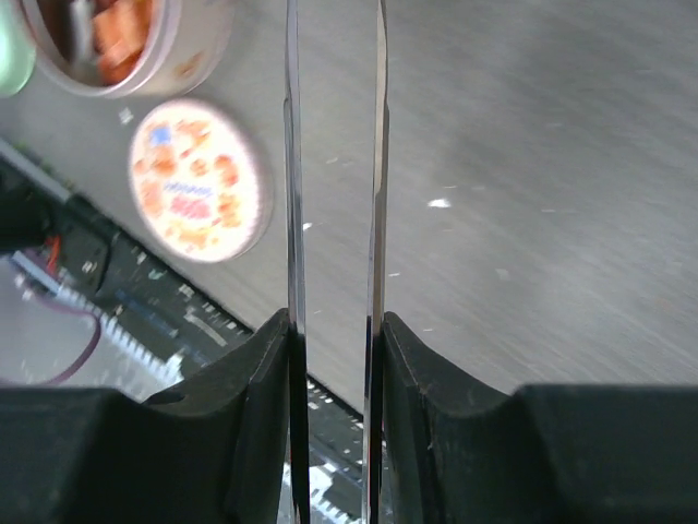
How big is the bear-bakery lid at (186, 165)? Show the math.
True size ≈ 13.1 cm
Edges: (159, 105), (229, 257)
Size in the image = √((229 − 159)² + (257 − 105)²) = 167 px
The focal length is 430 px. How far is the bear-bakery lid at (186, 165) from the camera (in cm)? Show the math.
Distance = focal length × true size / size in the image = 430 × 13.1 / 167 = 33.7 cm
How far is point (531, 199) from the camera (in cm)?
26.8
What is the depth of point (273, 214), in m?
0.34
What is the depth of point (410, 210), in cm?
30.0
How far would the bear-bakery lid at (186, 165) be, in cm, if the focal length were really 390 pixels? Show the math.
Distance = focal length × true size / size in the image = 390 × 13.1 / 167 = 30.6 cm
